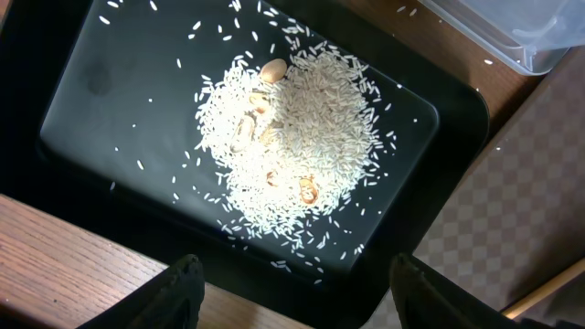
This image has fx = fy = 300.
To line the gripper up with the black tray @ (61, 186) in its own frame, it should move 0.158 meters left and 0.029 meters down.
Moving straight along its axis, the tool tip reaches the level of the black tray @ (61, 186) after 0.101 meters.
